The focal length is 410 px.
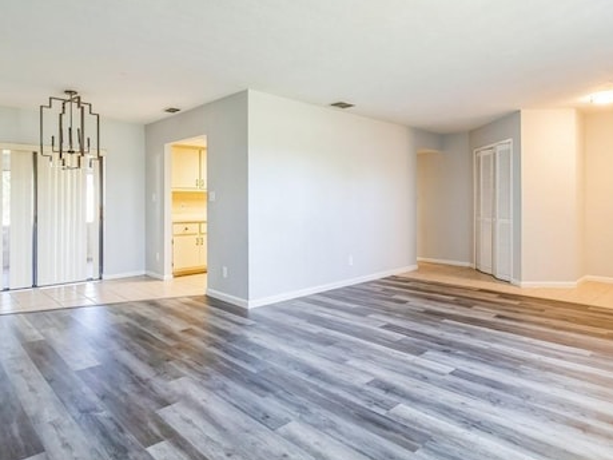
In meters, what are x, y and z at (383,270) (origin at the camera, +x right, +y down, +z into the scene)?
(1.29, 0.68, 6.96)

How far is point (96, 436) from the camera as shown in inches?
85.4

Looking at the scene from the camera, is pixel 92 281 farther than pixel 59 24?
Yes

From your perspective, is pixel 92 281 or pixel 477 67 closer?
pixel 477 67

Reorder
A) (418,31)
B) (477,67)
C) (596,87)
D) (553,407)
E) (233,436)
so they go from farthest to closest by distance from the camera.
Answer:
(596,87), (477,67), (418,31), (553,407), (233,436)

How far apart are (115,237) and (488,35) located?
6.01m

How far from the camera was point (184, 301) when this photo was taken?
5.15 meters

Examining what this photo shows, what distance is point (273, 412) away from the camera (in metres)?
2.48

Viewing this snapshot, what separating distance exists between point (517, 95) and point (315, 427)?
4.77 meters

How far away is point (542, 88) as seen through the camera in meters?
4.90

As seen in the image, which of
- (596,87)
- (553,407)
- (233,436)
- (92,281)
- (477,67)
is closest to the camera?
(233,436)

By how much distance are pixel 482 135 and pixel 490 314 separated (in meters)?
3.83

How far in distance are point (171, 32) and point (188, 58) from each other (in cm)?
55

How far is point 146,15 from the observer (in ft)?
9.03

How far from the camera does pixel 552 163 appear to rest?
6.13m

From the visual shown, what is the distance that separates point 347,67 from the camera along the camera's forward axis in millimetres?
3987

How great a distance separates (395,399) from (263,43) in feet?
9.40

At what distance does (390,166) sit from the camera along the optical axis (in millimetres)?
7002

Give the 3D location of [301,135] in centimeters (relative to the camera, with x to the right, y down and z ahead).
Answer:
(-8, -126, 538)

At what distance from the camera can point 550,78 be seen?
14.6 feet

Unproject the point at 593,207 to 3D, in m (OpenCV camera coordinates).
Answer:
(4.53, -0.36, 6.66)

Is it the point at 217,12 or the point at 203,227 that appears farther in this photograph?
the point at 203,227

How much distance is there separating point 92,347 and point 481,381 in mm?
3134
